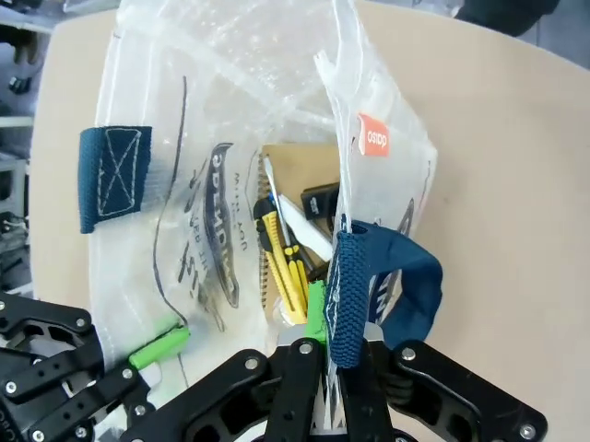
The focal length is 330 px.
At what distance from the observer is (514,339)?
34.9cm

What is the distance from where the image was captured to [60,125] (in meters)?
0.482

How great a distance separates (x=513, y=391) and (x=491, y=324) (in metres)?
0.129

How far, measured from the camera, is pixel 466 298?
35.8 cm

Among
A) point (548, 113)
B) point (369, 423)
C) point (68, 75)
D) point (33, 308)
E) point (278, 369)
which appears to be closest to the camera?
point (369, 423)

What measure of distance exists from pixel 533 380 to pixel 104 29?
0.860 m

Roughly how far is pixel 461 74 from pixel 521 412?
1.156 ft

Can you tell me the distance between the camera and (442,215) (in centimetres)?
34.9

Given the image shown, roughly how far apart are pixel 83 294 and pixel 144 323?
491 millimetres

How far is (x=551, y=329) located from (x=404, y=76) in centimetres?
37.0

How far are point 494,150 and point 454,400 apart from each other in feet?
1.070

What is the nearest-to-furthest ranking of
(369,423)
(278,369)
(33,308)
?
(369,423), (278,369), (33,308)

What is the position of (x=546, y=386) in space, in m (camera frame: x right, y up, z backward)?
(0.363, -0.230, -0.345)

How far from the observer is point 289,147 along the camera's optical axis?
36.4 centimetres

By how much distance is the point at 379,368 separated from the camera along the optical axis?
102 mm

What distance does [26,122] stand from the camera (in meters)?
1.618

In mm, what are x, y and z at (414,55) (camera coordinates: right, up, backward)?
(133, 193, -324)

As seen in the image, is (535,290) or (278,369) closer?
(278,369)

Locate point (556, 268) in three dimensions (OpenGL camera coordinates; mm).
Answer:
(320, -50, -319)

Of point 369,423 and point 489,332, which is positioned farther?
point 489,332

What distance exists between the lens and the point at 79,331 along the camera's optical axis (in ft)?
0.441

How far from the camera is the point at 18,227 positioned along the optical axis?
5.224ft

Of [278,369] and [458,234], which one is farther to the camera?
[458,234]
